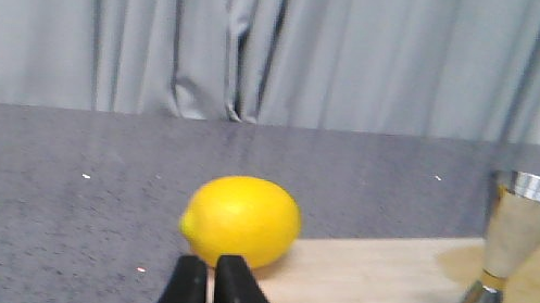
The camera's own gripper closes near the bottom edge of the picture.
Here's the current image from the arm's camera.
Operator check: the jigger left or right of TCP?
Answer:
Right
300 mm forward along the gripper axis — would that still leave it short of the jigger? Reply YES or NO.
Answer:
NO
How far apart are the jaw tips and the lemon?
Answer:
228 mm
